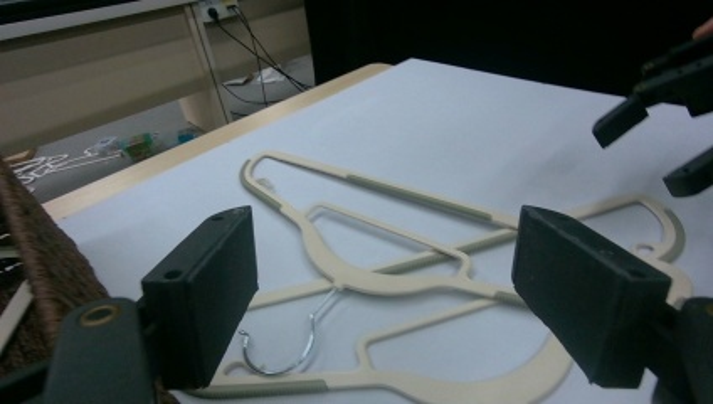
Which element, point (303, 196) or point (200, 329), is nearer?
point (200, 329)

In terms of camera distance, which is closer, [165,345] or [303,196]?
[165,345]

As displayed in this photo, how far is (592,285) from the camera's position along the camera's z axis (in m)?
0.072

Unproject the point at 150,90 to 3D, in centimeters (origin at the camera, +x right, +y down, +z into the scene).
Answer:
(-80.4, -43.6, 141.1)

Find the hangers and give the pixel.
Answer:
(379, 270)

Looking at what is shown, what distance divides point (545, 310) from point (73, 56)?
5.246 ft

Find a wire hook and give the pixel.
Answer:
[306, 350]

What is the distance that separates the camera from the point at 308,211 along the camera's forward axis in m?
0.355

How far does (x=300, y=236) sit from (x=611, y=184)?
11.82 inches

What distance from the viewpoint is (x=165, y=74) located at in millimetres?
1417

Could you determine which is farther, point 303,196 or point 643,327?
point 303,196

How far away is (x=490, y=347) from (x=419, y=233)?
0.114 meters

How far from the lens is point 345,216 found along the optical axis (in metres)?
0.346

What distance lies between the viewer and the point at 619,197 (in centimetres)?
32.7

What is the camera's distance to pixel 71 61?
122.4cm

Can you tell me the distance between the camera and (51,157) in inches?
73.45

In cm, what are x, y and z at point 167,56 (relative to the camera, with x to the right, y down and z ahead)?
(-72.7, -55.8, 138.9)

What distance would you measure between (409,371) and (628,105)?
0.260 metres

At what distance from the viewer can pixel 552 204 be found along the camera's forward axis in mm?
335
